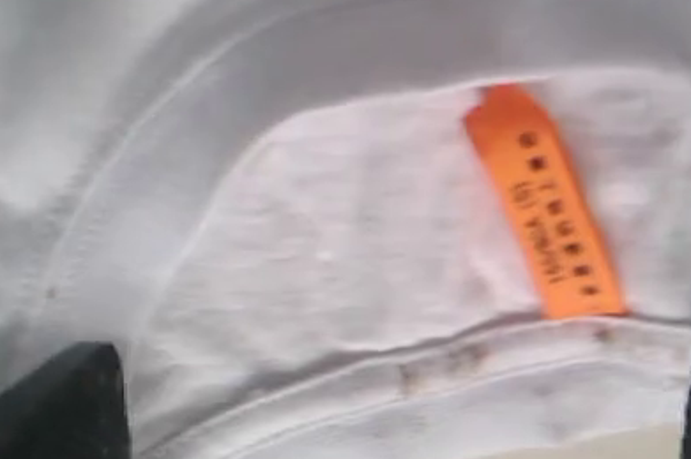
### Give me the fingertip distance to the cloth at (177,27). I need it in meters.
It measures 0.068 meters.

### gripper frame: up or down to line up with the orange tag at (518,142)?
Move the gripper up.

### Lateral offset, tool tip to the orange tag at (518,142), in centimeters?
1.7 centimeters right.

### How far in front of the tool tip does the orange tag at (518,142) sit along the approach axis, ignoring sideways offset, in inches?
Estimated 1.2 inches.

